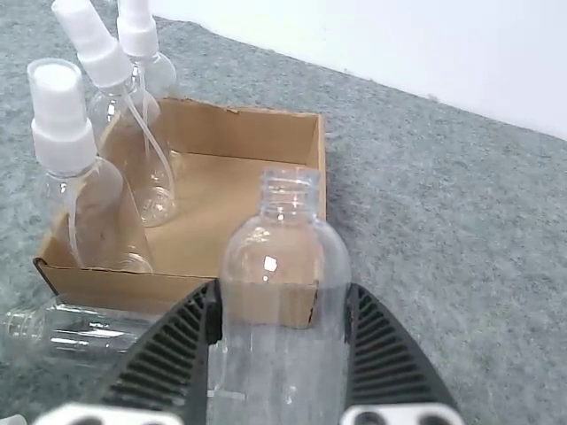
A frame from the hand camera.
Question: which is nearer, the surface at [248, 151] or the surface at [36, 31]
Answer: surface at [248, 151]

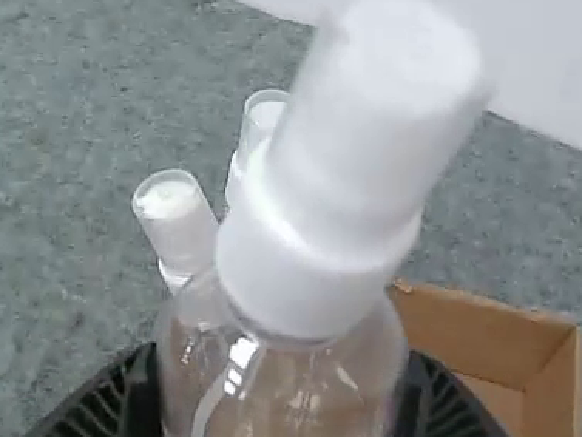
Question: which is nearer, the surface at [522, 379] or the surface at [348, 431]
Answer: surface at [348, 431]

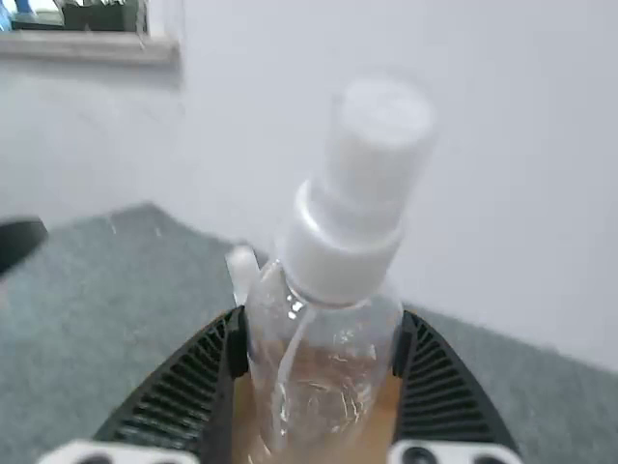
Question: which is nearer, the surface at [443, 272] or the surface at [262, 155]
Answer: surface at [443, 272]

